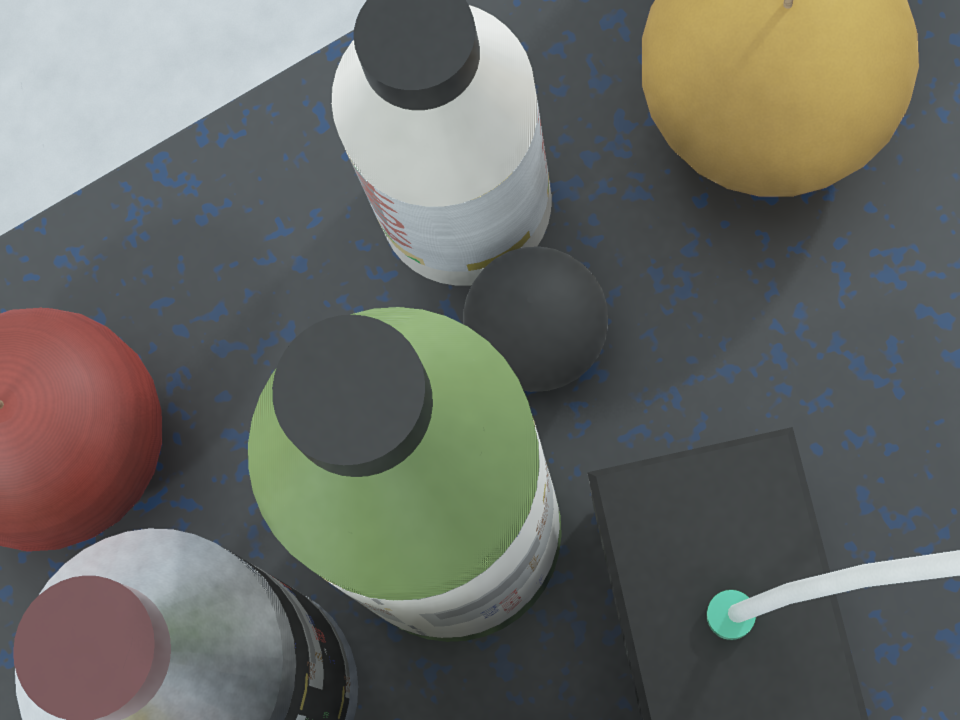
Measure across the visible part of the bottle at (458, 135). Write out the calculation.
Actual span: about 5.3 cm
Opposite edges: (347, 153), (540, 123)
Span in the image = sqrt((540 - 347)^2 + (153 - 123)^2) = 195 px
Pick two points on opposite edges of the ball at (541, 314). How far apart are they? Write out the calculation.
Actual span: about 4.1 cm
Opposite edges: (493, 261), (589, 367)
Span in the image = sqrt((589 - 493)^2 + (367 - 261)^2) = 143 px
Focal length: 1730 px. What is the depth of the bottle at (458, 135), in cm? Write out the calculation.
Distance = focal length * actual span / span in the image = 1730 * 5.3 / 195 = 47.0 cm
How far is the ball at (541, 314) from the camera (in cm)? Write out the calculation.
Distance = focal length * actual span / span in the image = 1730 * 4.1 / 143 = 49.6 cm
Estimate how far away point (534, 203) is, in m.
0.51
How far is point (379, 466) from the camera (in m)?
0.34
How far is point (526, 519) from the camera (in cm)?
40.4
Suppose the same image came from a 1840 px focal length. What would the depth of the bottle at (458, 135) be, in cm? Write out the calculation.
Distance = focal length * actual span / span in the image = 1840 * 5.3 / 195 = 50.0 cm
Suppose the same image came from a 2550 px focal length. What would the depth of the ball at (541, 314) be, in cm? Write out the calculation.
Distance = focal length * actual span / span in the image = 2550 * 4.1 / 143 = 73.1 cm
